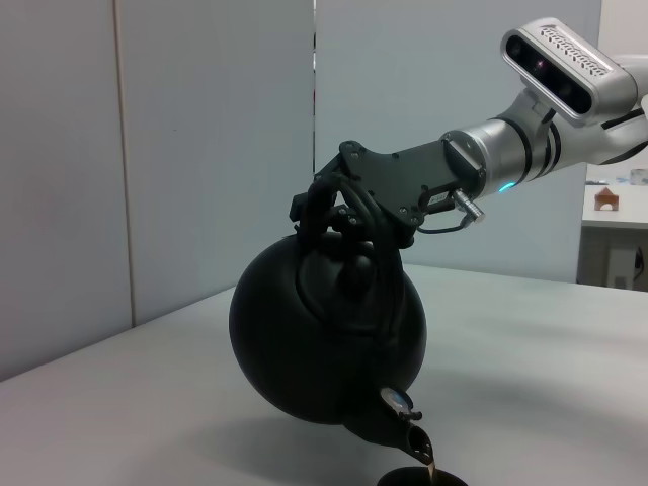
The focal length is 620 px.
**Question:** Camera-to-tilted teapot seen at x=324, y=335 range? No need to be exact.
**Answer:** 0.34 m.

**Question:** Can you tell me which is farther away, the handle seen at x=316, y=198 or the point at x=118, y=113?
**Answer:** The point at x=118, y=113.

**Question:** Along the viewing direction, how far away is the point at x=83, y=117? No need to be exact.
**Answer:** 0.59 m.

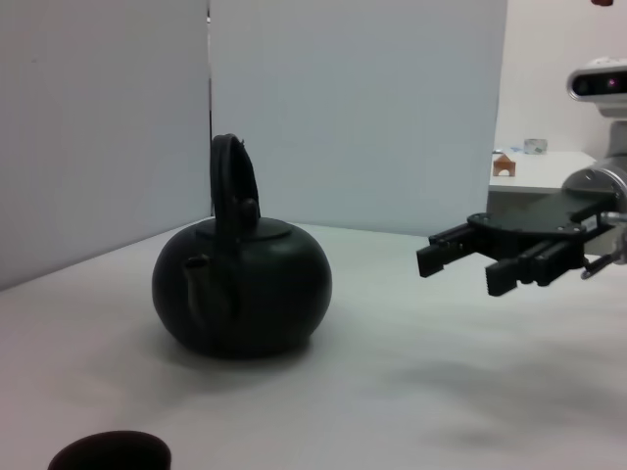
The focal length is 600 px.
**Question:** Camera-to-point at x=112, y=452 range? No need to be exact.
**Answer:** 0.28 m.

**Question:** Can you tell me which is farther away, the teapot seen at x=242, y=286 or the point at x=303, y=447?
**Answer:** The teapot seen at x=242, y=286.

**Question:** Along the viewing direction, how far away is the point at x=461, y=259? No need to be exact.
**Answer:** 0.69 m.

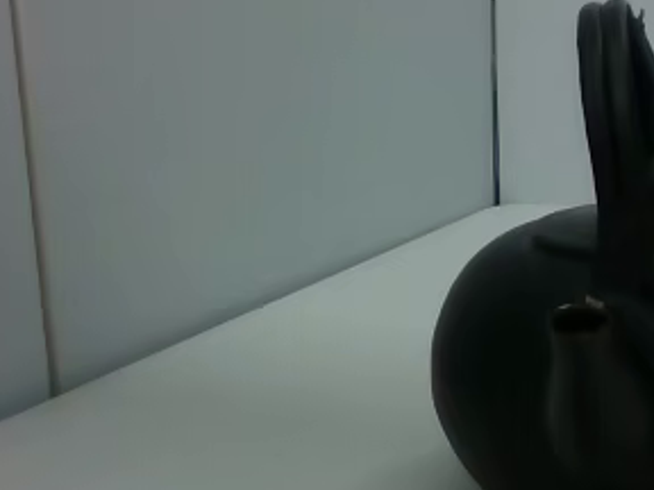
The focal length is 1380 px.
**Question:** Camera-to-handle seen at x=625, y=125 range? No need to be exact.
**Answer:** 0.38 m.

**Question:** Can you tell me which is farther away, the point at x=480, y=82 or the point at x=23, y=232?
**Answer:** The point at x=480, y=82.

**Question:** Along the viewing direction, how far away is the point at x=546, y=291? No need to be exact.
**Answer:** 0.40 m.

